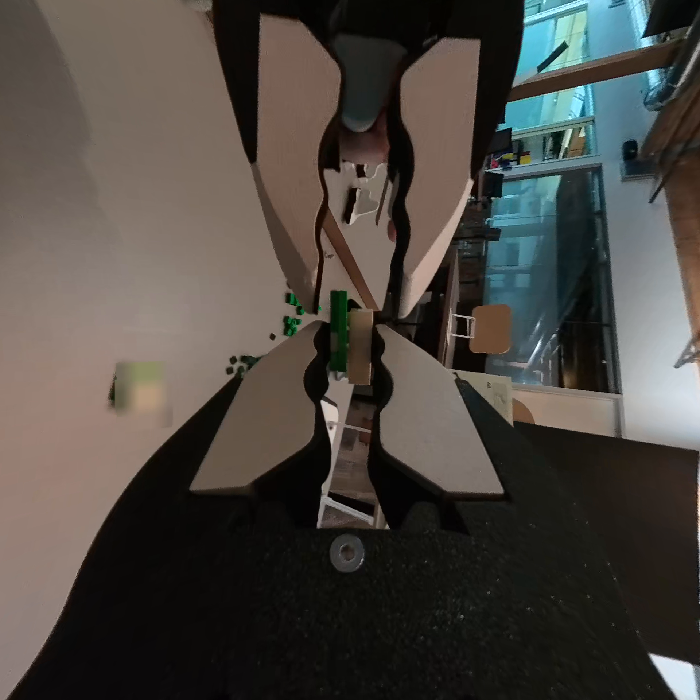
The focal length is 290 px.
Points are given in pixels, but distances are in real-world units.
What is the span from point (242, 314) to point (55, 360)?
18.9 centimetres

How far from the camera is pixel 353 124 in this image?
0.439 ft

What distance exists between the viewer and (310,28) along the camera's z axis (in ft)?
0.321

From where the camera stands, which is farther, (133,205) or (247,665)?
(133,205)

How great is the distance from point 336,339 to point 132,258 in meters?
0.244

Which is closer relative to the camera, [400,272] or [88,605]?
[88,605]

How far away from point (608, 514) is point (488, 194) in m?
3.680

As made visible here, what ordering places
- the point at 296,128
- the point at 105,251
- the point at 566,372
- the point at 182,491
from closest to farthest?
1. the point at 182,491
2. the point at 296,128
3. the point at 105,251
4. the point at 566,372

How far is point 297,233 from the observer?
0.343 ft

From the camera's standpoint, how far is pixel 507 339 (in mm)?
1837

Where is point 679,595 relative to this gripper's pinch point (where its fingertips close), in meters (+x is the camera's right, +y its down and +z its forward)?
(0.461, 0.354, 0.268)

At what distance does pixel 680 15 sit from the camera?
320.8 centimetres

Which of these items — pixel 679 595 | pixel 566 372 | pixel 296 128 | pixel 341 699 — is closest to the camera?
pixel 341 699

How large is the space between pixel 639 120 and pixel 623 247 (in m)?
2.424

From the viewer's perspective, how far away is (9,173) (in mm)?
187

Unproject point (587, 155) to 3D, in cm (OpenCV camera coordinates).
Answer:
(376.7, -308.4, 466.5)

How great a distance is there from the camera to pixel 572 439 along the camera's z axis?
458 millimetres

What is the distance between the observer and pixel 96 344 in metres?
0.237

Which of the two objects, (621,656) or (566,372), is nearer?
(621,656)

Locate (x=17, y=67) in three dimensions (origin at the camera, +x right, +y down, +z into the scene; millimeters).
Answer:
(-211, -179, 186)

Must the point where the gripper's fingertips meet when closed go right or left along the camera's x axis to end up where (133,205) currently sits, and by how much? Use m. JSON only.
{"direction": "left", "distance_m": 0.187}

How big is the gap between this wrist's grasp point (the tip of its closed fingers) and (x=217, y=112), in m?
0.337

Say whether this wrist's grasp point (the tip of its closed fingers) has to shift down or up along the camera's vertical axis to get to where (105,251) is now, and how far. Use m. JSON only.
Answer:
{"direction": "up", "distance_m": 0.070}

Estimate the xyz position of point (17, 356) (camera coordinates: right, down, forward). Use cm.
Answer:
(-22.3, 0.4, 19.7)

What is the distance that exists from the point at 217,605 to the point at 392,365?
0.241 ft

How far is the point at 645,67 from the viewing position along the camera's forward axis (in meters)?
3.491

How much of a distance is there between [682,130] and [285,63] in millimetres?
6446
